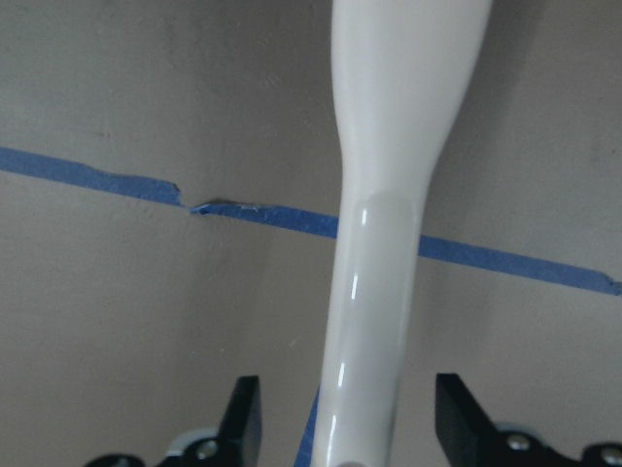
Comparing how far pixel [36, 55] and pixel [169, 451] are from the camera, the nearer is pixel [36, 55].
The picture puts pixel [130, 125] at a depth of 6.7 in.
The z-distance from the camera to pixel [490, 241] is 7.5 in.
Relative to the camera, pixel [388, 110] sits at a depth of 4.5 in.
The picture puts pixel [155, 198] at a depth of 7.3 in.
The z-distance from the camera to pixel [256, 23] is 6.1 in.
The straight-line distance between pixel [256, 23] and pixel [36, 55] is 3.1 in.
